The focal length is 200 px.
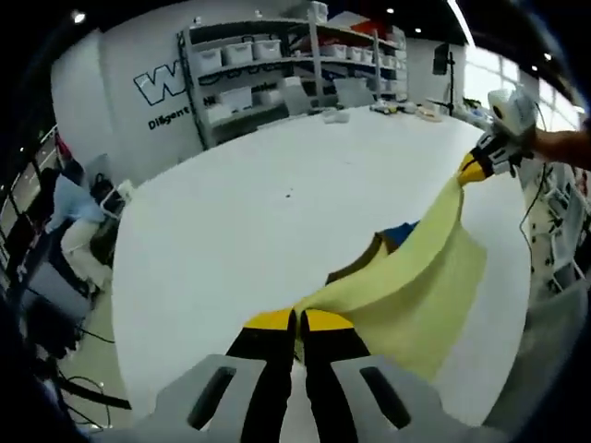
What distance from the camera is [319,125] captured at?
869 millimetres

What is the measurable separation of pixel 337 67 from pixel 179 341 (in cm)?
395.1

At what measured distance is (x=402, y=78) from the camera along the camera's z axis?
10.679ft

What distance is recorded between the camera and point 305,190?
45.5 centimetres

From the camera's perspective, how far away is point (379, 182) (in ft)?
1.495

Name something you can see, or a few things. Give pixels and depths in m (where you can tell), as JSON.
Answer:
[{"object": "shelf rack", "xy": [278, 61], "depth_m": 1.598}, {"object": "brown neckband", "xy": [365, 261], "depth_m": 0.290}, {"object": "garment", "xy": [416, 286]}, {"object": "white tabletop", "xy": [240, 221], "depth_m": 0.393}]

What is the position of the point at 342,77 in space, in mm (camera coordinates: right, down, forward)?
(791, -2658, 2881)

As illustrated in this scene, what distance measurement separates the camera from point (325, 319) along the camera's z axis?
0.091 m

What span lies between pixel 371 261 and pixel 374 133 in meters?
0.673

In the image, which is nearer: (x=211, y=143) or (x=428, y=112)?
(x=428, y=112)

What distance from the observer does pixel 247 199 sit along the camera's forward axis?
450 millimetres

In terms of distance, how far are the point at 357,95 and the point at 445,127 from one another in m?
0.760

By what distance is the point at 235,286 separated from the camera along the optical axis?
28.1 cm

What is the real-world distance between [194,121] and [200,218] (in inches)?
85.99

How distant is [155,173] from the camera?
1859 millimetres

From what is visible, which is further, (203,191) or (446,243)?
(203,191)

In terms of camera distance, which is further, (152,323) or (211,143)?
(211,143)

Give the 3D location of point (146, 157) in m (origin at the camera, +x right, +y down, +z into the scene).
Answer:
(-1.797, -0.745, 1.692)
